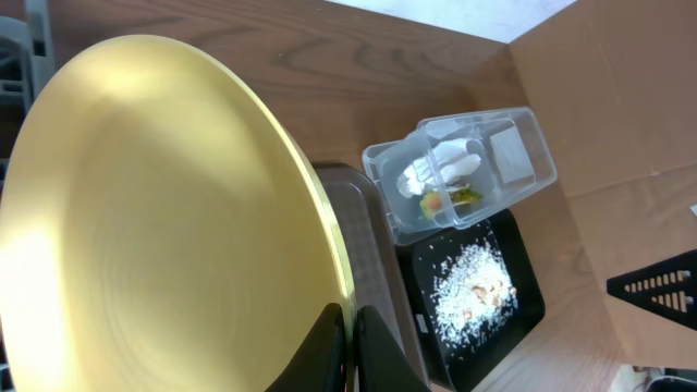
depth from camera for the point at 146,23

about 34 cm

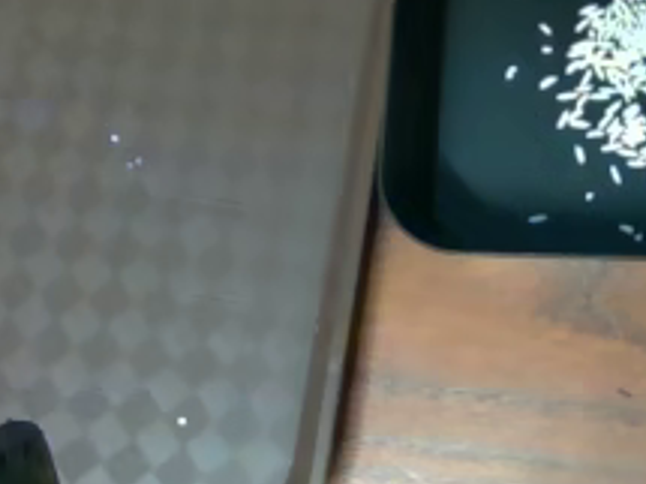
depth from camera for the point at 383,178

about 30 cm

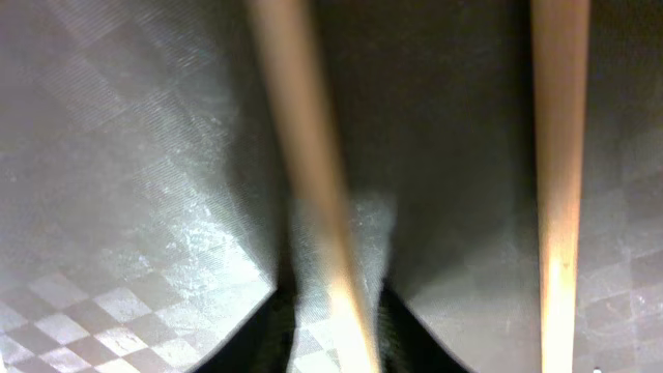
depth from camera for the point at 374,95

about 6 cm

